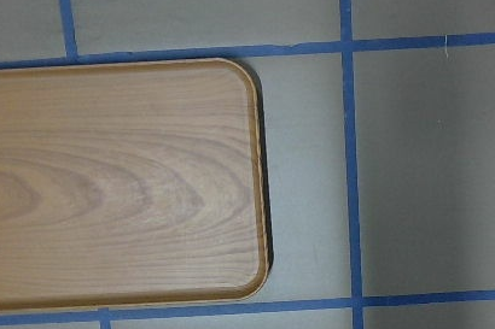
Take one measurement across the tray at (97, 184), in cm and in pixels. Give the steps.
Physical size ~ 22.4 cm
Edges: (92, 65), (104, 303)
Apparent size = sqrt((104 - 92)**2 + (303 - 65)**2) = 238 px
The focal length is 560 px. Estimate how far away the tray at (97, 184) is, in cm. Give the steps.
Distance = focal length * physical size / apparent size = 560 * 22.4 / 238 = 52.7 cm
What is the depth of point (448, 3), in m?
0.489
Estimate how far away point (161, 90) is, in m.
0.499
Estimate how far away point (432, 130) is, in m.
0.508
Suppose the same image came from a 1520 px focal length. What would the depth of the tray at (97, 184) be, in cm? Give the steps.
Distance = focal length * physical size / apparent size = 1520 * 22.4 / 238 = 143.1 cm
